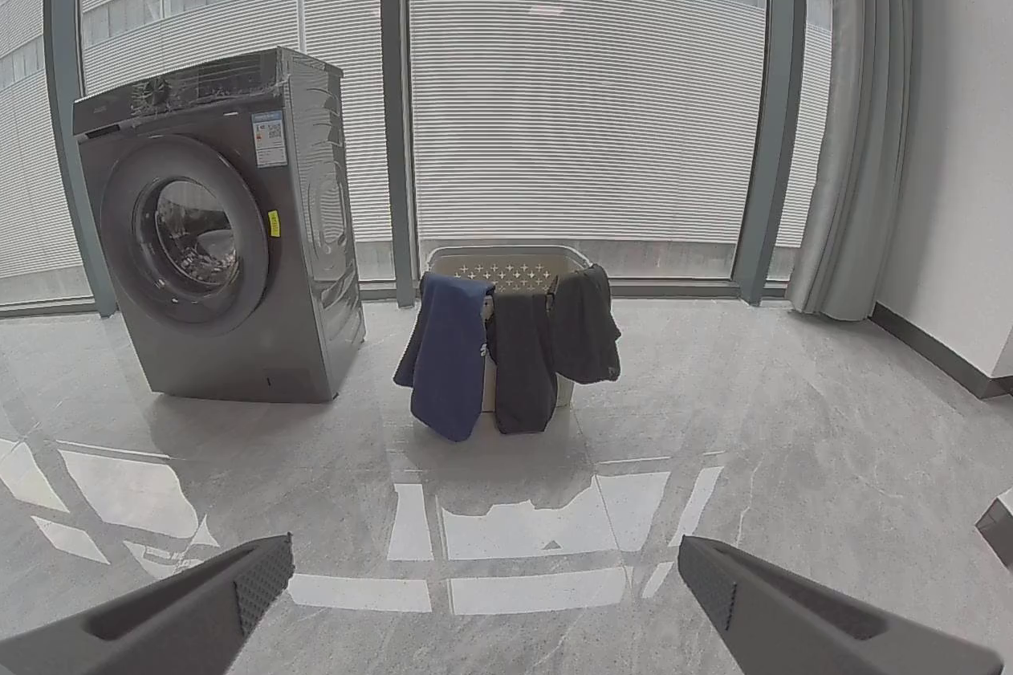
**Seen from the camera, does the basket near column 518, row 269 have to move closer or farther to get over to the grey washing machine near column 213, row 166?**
closer

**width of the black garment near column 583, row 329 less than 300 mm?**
yes

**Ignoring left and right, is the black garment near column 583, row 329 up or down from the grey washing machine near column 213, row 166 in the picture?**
down

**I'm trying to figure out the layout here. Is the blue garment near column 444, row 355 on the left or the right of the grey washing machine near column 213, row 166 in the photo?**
right

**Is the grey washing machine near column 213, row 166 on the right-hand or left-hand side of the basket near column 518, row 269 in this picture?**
left

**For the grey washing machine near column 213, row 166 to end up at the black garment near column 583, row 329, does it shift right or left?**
right

